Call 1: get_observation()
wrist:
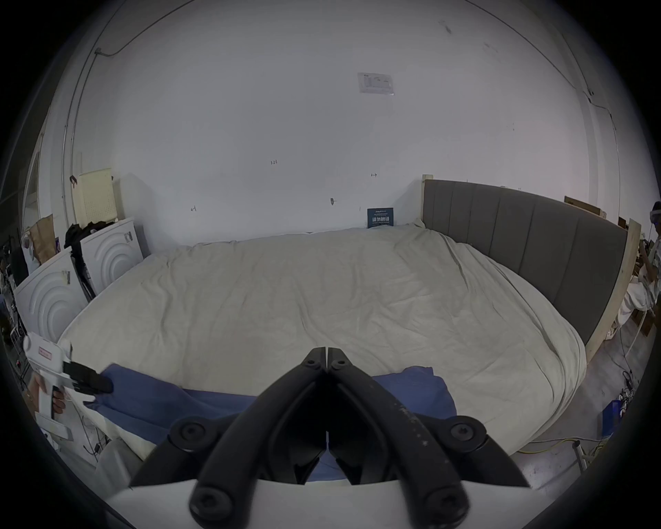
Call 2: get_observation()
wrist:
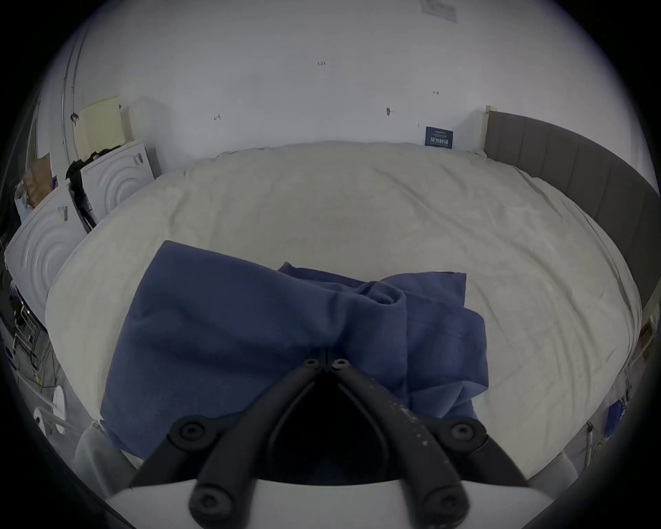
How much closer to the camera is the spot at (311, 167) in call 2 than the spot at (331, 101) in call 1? 0.494 m
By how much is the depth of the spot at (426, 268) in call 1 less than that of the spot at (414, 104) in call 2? 0.133 m
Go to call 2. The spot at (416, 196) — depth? 0.287 m
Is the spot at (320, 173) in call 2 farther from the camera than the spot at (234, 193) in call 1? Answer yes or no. no
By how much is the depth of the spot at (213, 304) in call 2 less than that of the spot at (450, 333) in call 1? 0.264 m
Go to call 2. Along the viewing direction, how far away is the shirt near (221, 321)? 0.101 m
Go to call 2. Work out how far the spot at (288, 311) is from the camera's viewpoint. 0.106 m
